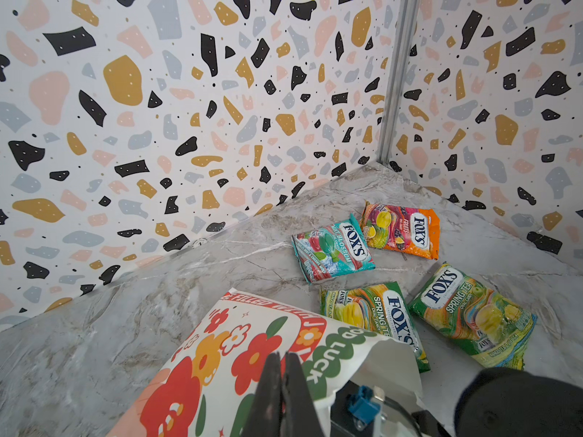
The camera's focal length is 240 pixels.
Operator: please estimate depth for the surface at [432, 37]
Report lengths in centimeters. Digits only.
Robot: 59.5
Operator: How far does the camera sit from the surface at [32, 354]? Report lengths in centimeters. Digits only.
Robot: 41.7
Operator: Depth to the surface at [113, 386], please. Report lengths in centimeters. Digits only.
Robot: 36.9
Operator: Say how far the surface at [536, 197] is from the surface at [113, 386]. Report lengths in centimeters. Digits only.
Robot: 86.7
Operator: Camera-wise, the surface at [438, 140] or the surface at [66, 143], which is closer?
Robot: surface at [66, 143]
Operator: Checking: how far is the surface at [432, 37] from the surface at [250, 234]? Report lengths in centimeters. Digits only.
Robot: 60.5
